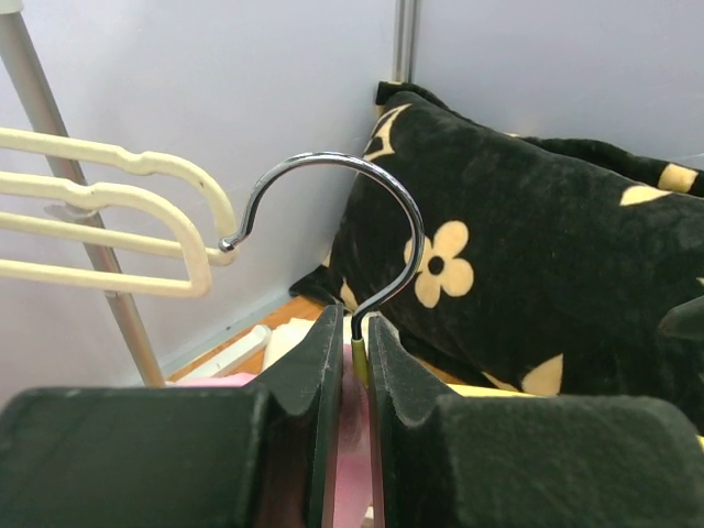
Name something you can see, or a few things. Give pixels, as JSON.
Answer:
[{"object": "metal hook", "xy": [380, 174]}]

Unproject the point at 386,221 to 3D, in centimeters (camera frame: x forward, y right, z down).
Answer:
(61.3, 4.0, -6.6)

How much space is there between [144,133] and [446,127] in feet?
1.317

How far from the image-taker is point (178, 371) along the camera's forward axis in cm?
66.9

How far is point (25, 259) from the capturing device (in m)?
0.479

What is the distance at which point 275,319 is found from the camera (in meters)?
0.755

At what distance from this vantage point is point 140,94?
489 millimetres

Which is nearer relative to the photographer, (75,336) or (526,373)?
(526,373)

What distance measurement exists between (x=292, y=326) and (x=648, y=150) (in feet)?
1.893

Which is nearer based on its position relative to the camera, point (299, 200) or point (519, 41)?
point (519, 41)

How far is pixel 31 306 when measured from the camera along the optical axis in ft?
1.663

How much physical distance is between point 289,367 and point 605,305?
44.0 cm

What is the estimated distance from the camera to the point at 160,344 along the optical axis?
26.36 inches

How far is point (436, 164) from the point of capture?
0.584 m

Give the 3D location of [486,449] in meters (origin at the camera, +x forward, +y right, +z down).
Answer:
(0.032, 0.010, 0.014)

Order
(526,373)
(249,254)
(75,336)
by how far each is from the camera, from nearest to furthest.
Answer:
1. (526,373)
2. (75,336)
3. (249,254)

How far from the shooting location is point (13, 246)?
0.466m

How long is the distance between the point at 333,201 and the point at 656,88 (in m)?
0.513
